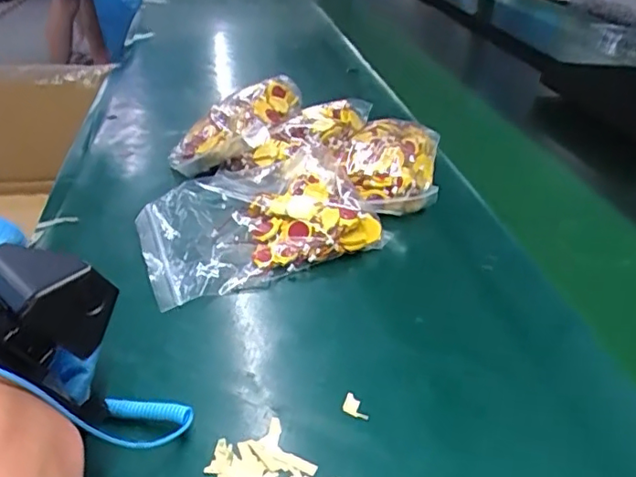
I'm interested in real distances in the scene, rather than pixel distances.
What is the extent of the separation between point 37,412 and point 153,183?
1.42 m

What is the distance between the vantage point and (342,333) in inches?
13.83

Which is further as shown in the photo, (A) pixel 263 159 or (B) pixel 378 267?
(A) pixel 263 159

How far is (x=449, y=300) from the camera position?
1.220ft

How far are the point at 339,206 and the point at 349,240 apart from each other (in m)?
0.03

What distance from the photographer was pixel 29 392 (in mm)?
212

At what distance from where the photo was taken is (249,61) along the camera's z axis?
1466 mm

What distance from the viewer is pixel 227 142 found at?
505mm

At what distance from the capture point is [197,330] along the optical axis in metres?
0.35

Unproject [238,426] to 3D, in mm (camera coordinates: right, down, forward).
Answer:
(-40, 94, 290)

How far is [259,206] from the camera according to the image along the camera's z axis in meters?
0.43

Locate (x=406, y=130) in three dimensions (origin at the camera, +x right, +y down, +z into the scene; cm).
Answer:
(8.1, -9.9, 52.9)

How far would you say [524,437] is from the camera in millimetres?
294

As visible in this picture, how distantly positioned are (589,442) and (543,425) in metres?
0.02

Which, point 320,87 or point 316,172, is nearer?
point 316,172

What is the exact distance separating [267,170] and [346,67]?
43.4cm

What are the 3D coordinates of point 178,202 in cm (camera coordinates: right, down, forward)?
(-10.7, -2.8, 44.1)

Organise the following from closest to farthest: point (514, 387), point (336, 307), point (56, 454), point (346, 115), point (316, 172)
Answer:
point (56, 454) < point (514, 387) < point (336, 307) < point (316, 172) < point (346, 115)

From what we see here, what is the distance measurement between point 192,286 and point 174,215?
0.08 m

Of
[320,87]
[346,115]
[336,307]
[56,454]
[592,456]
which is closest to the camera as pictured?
[56,454]

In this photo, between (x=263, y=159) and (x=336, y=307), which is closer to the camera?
(x=336, y=307)

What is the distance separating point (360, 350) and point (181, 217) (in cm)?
18.3

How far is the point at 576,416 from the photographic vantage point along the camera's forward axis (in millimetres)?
310
